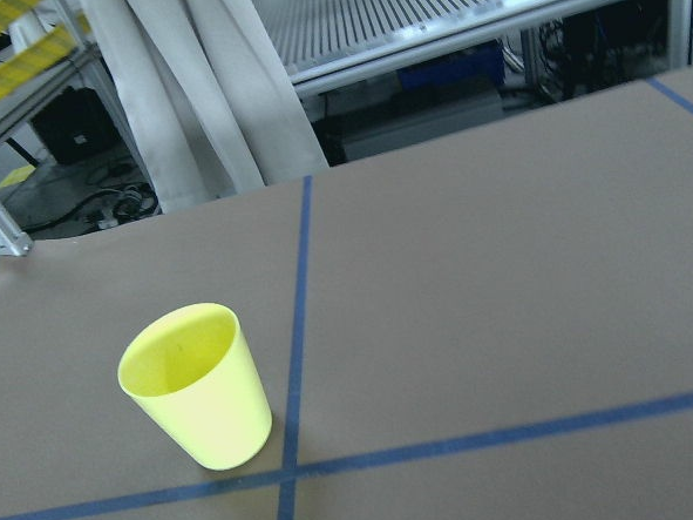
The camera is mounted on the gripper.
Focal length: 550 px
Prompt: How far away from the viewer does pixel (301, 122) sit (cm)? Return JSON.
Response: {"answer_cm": 115.3}

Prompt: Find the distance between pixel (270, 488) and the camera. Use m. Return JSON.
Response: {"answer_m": 0.329}

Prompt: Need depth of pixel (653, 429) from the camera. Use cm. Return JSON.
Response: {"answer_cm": 29.3}

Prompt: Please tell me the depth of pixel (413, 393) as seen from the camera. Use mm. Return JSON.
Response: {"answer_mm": 357}

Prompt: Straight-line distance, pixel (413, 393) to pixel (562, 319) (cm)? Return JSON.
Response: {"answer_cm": 11.5}

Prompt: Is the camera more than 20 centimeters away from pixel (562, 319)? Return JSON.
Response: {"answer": true}

